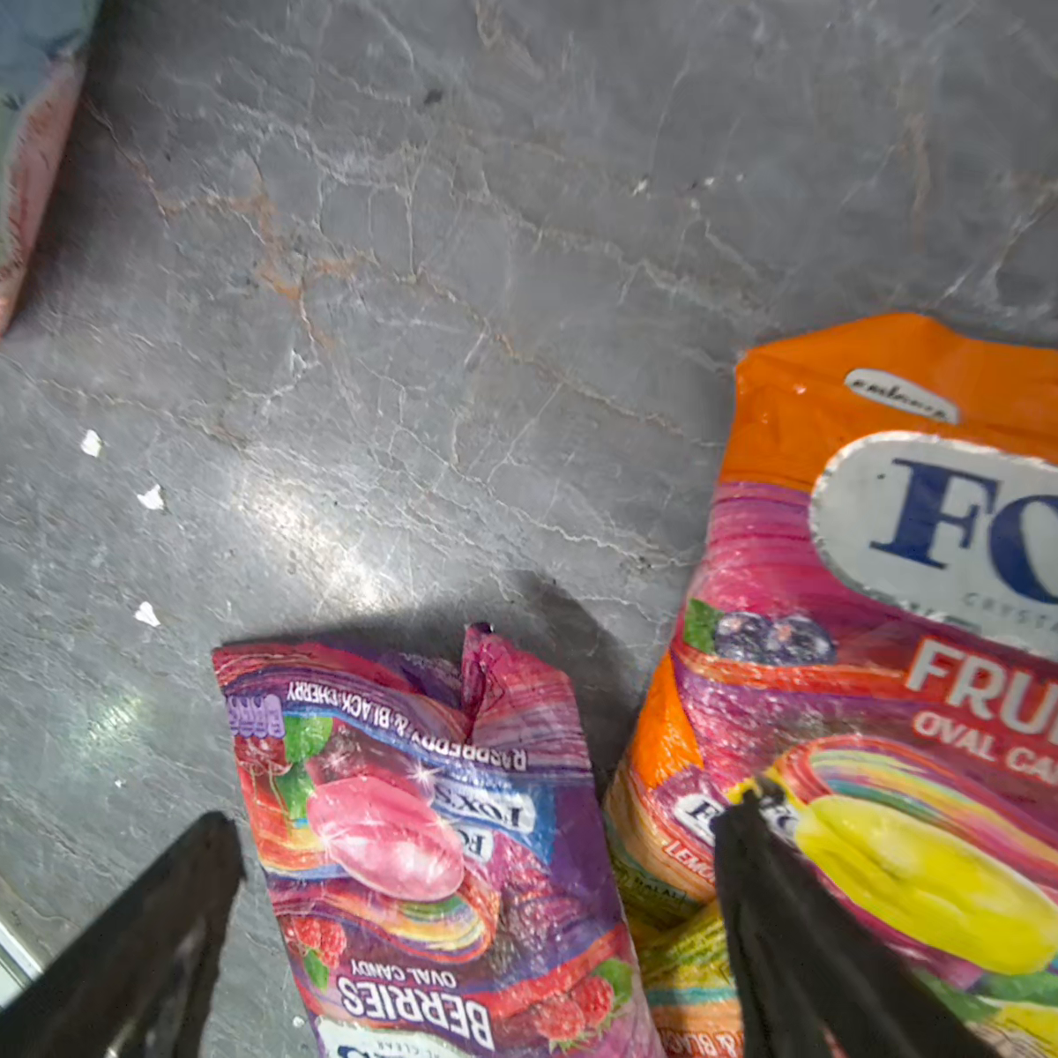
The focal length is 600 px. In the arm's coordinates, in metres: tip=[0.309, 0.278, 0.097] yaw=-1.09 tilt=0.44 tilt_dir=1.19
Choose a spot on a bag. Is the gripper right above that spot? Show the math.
Bag: pixel (414, 765)
Where the gripper would land: (533, 686)
Offset right in the picture: about -0.027 m
Offset up in the picture: about -0.017 m
Picture right, in the arm's axes = (cos(yaw), sin(yaw)) = (cos(-1.09), sin(-1.09)) = (0.462, -0.887)
Picture up, in the arm's axes = (-sin(yaw), cos(yaw)) = (0.887, 0.462)
Move = offset right * picture right + offset up * picture up = -0.027 * (0.462, -0.887) + (-0.017) * (0.887, 0.462) = (-0.028, 0.016) m
New position = tip + move = (0.309, 0.278) + (-0.028, 0.016) = (0.281, 0.294) m
Distance to move = sqrt((-0.028)^2 + 0.016^2) = 0.032 m
Lined up (within 0.02 m)? 0.032 >= 0.02, so no
